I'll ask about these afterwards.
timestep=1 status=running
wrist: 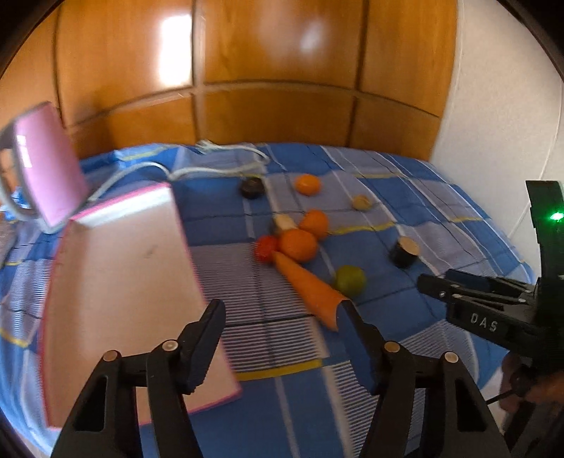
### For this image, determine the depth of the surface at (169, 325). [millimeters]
162

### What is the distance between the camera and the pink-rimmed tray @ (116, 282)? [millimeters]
184

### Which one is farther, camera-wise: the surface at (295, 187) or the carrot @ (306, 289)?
surface at (295, 187)

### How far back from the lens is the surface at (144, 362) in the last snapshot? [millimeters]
65

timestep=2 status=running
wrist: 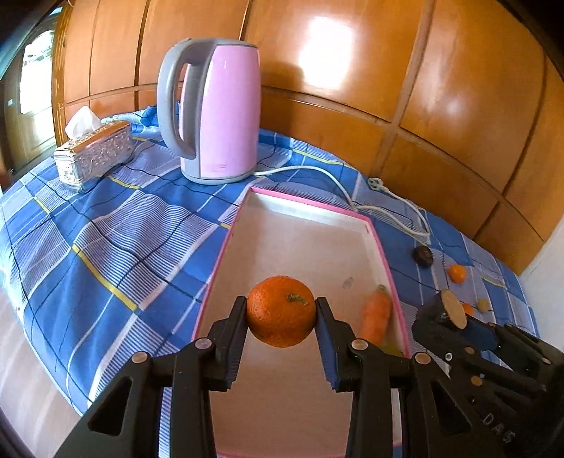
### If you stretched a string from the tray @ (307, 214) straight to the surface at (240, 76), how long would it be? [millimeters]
227

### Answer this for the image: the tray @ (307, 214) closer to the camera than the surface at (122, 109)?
Yes.

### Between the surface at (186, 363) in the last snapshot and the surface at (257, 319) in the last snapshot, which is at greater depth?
surface at (257, 319) in the last snapshot

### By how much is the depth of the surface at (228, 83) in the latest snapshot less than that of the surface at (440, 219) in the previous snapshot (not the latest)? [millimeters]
92

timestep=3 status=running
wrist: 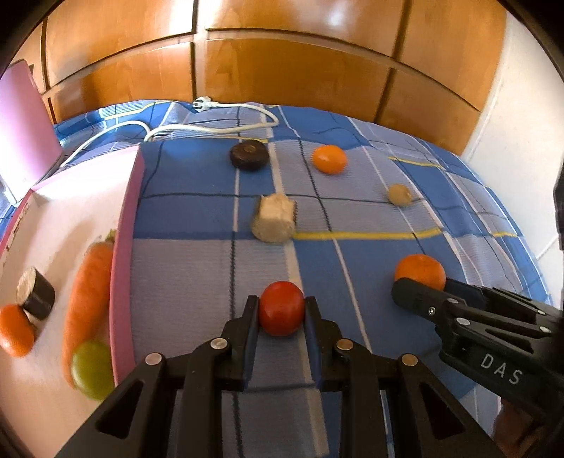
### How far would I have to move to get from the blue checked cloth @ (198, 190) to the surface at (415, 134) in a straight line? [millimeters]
536

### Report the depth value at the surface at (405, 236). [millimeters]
182

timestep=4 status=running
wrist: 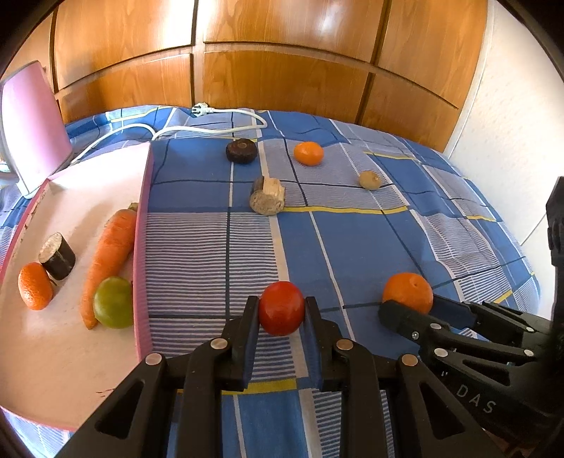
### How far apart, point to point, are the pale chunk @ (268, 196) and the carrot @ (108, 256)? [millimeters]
137

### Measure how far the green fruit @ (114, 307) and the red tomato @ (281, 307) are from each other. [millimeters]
97

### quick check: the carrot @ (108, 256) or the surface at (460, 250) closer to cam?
carrot @ (108, 256)

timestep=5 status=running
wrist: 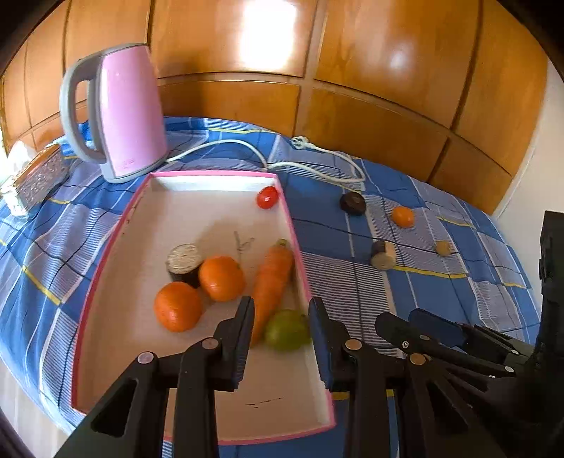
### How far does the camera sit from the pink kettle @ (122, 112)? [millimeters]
213

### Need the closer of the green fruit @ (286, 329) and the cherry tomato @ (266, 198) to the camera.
green fruit

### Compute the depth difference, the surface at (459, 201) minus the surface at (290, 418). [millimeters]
320

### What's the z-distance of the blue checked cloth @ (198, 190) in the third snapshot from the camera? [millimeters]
183

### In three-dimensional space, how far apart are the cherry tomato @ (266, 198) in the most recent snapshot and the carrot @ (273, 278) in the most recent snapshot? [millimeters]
120

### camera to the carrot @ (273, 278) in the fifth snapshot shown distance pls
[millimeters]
175

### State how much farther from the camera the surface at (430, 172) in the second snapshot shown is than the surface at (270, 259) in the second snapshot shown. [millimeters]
160

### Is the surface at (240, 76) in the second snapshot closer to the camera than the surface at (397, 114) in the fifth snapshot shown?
Yes.

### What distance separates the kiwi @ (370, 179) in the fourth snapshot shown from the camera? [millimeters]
244

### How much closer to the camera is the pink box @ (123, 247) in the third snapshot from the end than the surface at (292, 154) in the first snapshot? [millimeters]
313

